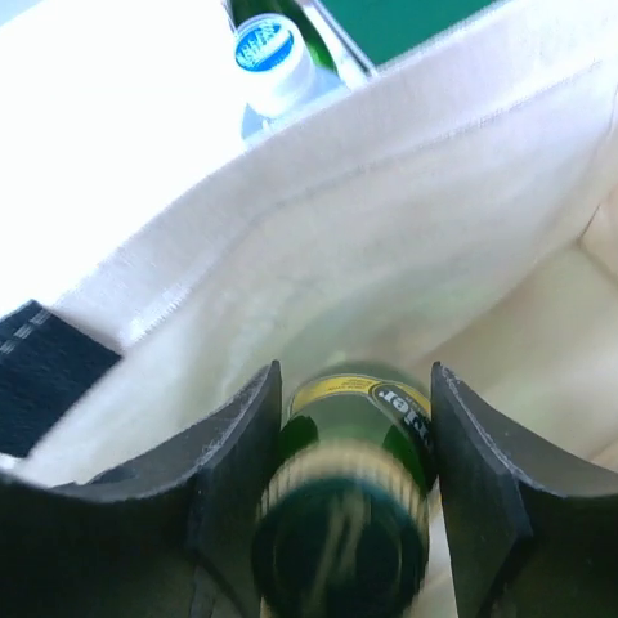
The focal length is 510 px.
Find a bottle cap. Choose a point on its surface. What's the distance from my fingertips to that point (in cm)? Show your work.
Where the fingertips would meet: pixel (358, 380), depth ≈ 14.9 cm
Bottle cap: pixel (343, 534), depth ≈ 9.2 cm
Forward = object depth − fingertip depth = 9.2 − 14.9 = -5.7 cm
Right of the fingertips ≈ -0.2 cm
Down from the fingertips ≈ 2.0 cm
Distance = √(forward² + right² + down²) = √((-5.7)² + (-0.2)² + 2.0²) = 6.0 cm
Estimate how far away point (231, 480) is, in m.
0.084
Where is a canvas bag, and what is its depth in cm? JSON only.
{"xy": [537, 211], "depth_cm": 20.2}
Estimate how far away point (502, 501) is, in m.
0.069
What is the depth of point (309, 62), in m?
0.198
